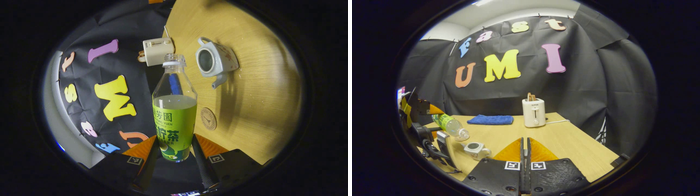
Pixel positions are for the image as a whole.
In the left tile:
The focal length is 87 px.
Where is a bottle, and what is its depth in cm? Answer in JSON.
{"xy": [174, 109], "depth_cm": 9.2}
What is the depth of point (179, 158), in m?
0.12
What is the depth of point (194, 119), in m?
0.11
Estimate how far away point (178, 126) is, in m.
0.10
